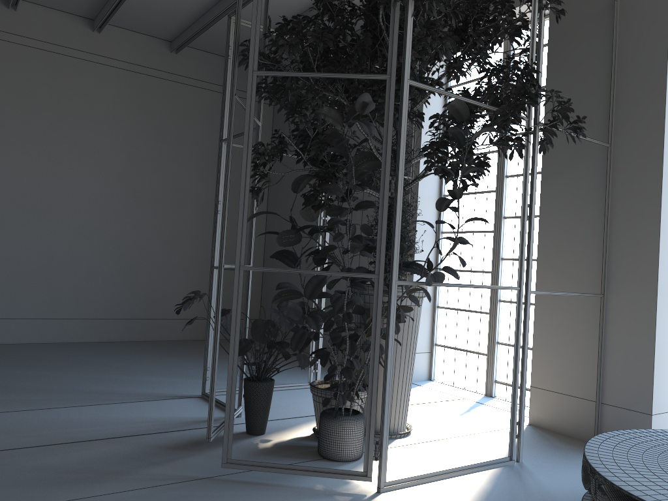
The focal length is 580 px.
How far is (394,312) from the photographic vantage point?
3.17m

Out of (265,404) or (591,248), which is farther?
(591,248)

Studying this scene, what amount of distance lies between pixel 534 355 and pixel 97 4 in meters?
6.59

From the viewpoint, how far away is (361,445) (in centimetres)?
363

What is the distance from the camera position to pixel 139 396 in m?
4.92

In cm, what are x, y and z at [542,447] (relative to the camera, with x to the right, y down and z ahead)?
(150, 142, 415)

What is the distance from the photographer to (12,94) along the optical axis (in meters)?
7.24

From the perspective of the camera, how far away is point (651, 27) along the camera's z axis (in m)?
4.20

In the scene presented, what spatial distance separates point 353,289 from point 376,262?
1157mm

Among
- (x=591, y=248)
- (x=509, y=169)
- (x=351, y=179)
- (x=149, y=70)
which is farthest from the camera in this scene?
(x=149, y=70)

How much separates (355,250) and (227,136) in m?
1.19

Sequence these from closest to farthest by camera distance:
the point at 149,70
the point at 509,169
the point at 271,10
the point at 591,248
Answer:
the point at 591,248
the point at 509,169
the point at 271,10
the point at 149,70

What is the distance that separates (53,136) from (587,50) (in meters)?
6.36

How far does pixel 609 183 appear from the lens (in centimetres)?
436

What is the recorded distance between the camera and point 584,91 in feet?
15.1

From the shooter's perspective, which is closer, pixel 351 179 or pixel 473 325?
pixel 351 179

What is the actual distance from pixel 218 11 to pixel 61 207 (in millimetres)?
3228

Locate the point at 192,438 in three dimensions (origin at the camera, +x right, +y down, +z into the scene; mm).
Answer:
(-946, 1255, 3856)

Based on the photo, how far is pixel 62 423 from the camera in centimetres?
403

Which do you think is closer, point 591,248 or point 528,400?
point 591,248

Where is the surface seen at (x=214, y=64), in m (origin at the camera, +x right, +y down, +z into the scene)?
(-1.81, -2.82, 8.76)

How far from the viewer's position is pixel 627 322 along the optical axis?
4197mm

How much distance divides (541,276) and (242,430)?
270 centimetres
